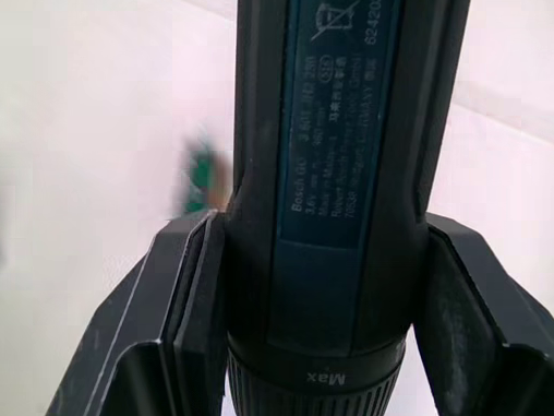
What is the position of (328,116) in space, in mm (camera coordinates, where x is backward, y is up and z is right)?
(-62, 13, 8)

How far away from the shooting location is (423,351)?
82mm

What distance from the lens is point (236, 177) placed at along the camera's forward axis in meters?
0.074

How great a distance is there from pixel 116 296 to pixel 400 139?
0.049m

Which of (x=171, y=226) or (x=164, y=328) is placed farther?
(x=171, y=226)

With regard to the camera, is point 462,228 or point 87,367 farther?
point 462,228

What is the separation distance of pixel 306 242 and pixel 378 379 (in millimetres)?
34

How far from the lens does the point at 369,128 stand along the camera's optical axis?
0.062 meters

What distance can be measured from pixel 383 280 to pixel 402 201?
14 mm

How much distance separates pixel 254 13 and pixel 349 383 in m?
0.066

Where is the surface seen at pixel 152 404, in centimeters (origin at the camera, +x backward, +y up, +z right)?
(-5.9, -2.7, -1.7)

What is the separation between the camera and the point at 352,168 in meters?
0.064

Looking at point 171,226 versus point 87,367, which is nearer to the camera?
point 87,367

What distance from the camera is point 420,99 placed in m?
0.062

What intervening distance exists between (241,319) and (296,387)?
1.6 centimetres

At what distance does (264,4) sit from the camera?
2.40 inches

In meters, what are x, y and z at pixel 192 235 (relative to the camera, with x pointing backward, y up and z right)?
(-0.078, -0.005, -0.015)

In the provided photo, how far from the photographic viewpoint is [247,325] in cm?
8.0

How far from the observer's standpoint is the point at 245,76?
0.067 meters

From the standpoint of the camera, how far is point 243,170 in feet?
0.234

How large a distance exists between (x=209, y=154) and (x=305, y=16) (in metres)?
0.163
